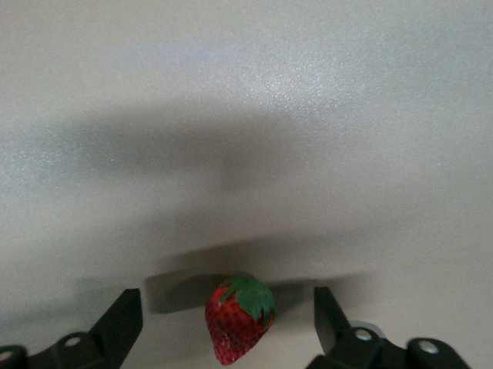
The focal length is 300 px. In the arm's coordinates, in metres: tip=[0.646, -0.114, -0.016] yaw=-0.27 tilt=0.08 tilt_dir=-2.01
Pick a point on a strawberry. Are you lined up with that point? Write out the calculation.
Strawberry: at (240, 307)
Spot straight below the gripper: (228, 294)
Offset right in the image ≈ 0.008 m
Offset up in the image ≈ 0.015 m (measured in the arm's xy plane; from this camera angle, the point appears below the landing spot)
Image right, in the arm's axes = (cos(yaw), sin(yaw)) = (cos(-0.27), sin(-0.27)) = (0.964, -0.267)
Image up, in the arm's axes = (-sin(yaw), cos(yaw)) = (0.267, 0.964)
Move = offset right · image right + offset up · image up = 0.008 · (0.964, -0.267) + 0.015 · (0.267, 0.964) = (0.012, 0.012) m
Target = tip + move = (0.646, -0.114) + (0.012, 0.012) = (0.658, -0.102) m
Length of the move = √(0.012² + 0.012²) = 0.017 m
Lined up (within 0.02 m)? 0.017 < 0.02, so yes
